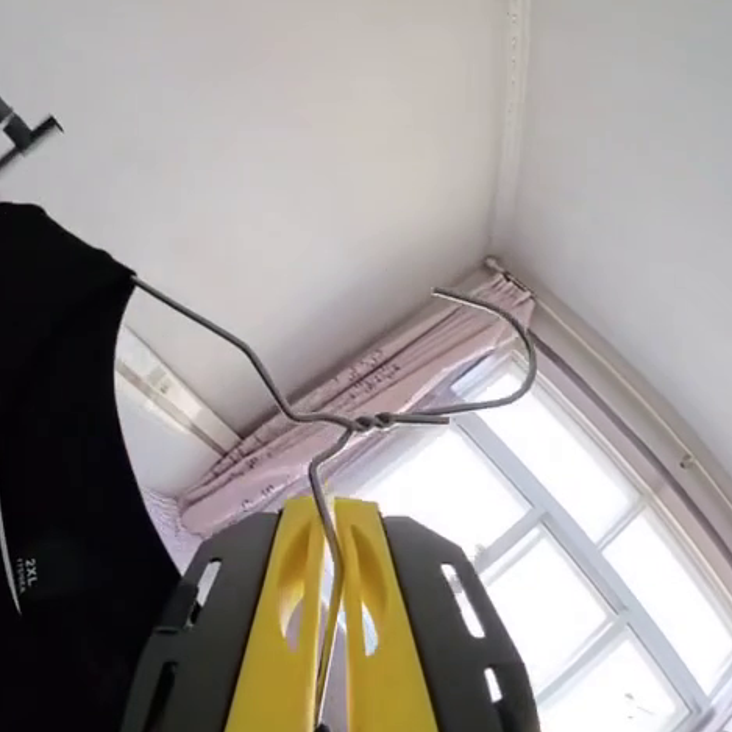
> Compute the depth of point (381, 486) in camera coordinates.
approximately 128.0 in
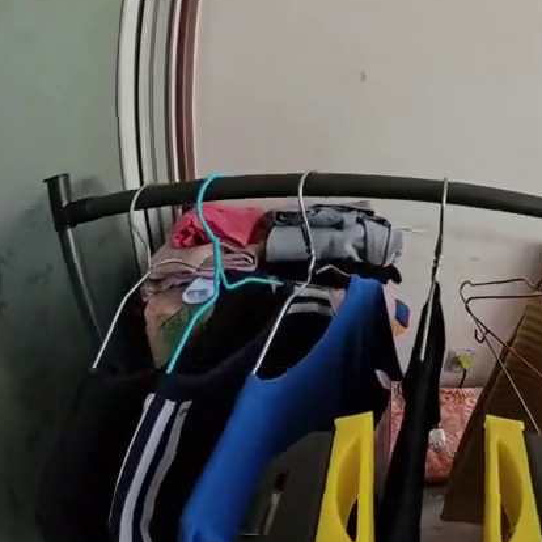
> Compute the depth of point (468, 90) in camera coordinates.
approximately 48.8 in
